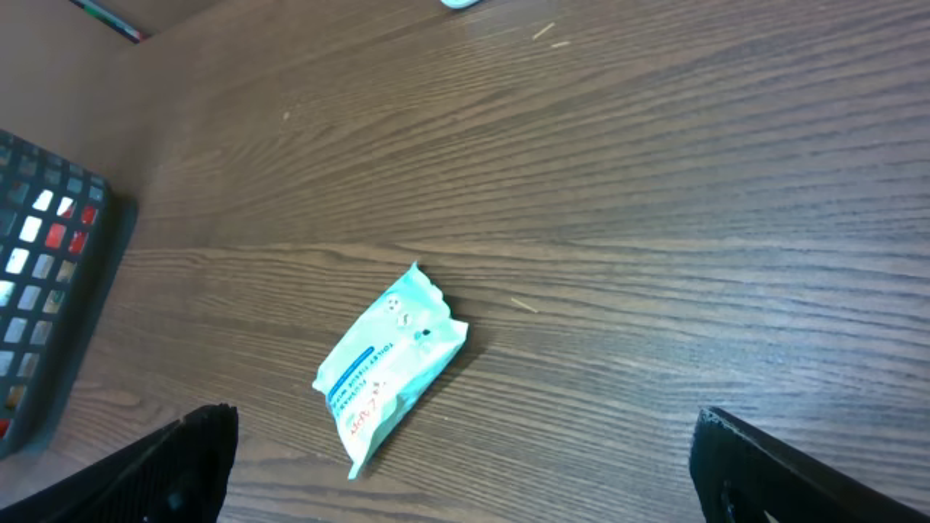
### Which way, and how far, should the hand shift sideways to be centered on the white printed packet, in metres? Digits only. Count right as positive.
-0.039

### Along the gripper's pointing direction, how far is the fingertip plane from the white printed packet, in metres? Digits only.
0.178

